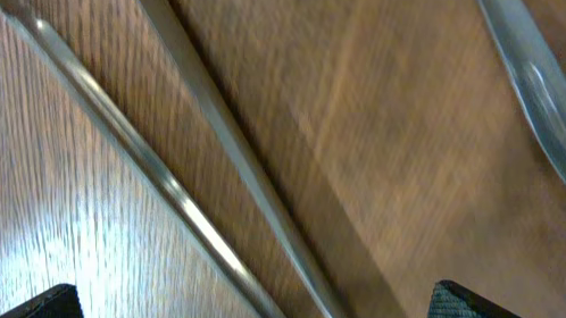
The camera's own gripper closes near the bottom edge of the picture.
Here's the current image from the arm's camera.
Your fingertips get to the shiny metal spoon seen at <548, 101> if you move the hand 3.0 inches to the right, 1.8 inches up and 0.9 inches forward.
